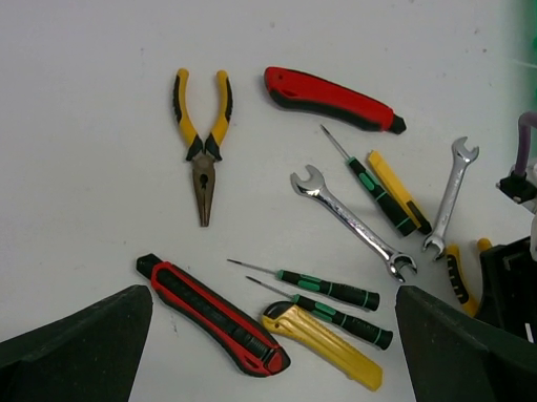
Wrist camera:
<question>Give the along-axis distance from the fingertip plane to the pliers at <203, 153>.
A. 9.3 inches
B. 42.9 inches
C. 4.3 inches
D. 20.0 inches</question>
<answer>A</answer>
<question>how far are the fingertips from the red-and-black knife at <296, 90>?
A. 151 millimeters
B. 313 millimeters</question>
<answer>B</answer>
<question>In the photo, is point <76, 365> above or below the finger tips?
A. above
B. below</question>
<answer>B</answer>
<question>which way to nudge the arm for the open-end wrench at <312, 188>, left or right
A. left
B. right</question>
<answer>B</answer>
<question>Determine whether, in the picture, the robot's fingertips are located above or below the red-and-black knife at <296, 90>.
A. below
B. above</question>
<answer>A</answer>
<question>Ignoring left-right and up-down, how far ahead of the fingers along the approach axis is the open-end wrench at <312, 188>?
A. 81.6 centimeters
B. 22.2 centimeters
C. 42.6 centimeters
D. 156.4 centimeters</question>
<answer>B</answer>
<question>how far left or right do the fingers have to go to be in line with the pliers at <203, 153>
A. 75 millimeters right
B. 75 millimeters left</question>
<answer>B</answer>
